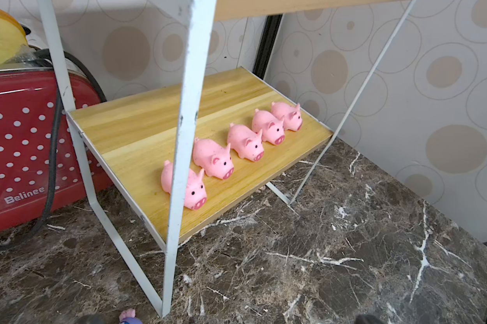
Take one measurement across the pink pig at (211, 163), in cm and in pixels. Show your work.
True span ≈ 3.3 cm
Opposite edges: (209, 175), (217, 143)
Span in the image = sqrt((217 - 209)^2 + (175 - 143)^2) = 33 px
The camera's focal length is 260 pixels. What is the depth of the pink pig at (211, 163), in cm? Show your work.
Distance = focal length * true span / span in the image = 260 * 3.3 / 33 = 26.0 cm
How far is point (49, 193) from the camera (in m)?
0.30
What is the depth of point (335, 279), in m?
0.41
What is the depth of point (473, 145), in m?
0.55
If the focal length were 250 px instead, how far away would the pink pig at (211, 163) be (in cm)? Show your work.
Distance = focal length * true span / span in the image = 250 * 3.3 / 33 = 25.0 cm
